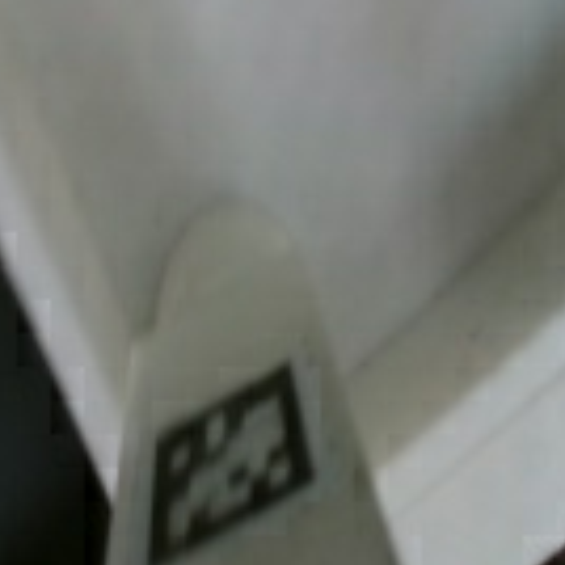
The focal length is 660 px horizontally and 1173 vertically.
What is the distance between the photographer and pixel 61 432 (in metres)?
0.15

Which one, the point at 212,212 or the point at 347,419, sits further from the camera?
the point at 212,212

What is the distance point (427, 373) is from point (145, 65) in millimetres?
66

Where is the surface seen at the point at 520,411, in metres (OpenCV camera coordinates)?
(0.044, 0.014, 0.126)

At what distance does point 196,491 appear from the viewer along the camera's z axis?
0.08 metres

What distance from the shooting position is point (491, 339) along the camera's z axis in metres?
0.13

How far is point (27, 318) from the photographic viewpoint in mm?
140

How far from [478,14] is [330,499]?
0.09 metres

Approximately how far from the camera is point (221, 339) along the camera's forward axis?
101mm

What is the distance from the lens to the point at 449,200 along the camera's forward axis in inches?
5.66

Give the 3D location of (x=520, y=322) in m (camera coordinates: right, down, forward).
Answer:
(0.045, 0.004, 0.127)

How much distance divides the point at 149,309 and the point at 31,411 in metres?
0.03

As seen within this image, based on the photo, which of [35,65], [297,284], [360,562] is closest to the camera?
[360,562]

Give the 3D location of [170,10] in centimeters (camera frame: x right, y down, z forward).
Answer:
(-2.2, -3.0, 12.9)

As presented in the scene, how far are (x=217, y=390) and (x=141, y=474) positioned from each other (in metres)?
0.01

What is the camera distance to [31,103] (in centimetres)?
12.8

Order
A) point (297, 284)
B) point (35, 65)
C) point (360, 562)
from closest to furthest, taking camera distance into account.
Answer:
point (360, 562) < point (297, 284) < point (35, 65)

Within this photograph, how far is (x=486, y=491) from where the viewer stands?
128 mm

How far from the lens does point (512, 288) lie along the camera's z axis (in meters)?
0.13

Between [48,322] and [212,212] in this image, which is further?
[212,212]

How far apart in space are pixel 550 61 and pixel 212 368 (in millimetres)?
86
